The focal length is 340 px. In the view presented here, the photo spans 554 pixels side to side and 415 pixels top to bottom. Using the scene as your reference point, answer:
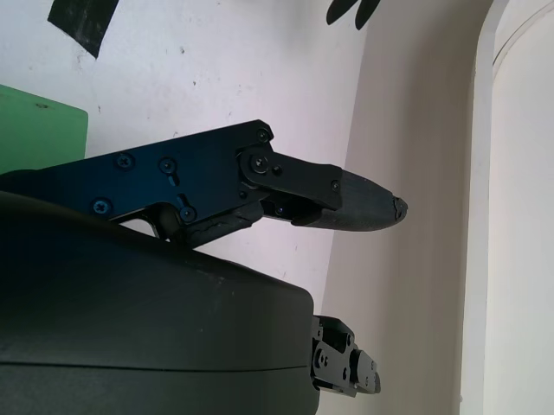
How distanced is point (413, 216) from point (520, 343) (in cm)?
34.2

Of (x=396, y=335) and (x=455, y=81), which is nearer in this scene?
(x=396, y=335)

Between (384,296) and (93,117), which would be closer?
(93,117)

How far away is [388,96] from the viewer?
3.151 ft

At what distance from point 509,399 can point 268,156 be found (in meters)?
0.837

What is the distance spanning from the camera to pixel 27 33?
6.45 inches

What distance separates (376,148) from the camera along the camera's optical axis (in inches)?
36.65

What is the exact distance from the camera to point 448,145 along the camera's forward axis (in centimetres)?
87.6

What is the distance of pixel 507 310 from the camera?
716mm

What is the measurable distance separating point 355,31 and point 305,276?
0.526 metres

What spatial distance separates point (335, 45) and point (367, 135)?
37.7cm

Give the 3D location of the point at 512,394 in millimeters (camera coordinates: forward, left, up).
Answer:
(673, -456, -373)

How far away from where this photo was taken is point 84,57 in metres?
0.190

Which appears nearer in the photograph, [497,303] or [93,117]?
[93,117]

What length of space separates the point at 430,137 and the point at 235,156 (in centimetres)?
92.3

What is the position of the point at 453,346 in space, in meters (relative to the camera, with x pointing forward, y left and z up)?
(0.723, -0.362, -0.296)

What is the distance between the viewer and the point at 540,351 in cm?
68.0

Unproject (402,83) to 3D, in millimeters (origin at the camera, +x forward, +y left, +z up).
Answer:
(968, -339, 357)

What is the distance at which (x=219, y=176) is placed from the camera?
0.085 m

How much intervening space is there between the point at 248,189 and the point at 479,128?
0.765 metres

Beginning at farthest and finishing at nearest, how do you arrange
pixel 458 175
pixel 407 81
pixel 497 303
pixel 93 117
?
1. pixel 407 81
2. pixel 458 175
3. pixel 497 303
4. pixel 93 117

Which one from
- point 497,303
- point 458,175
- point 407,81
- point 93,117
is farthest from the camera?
point 407,81

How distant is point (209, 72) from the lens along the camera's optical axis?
29.3 cm
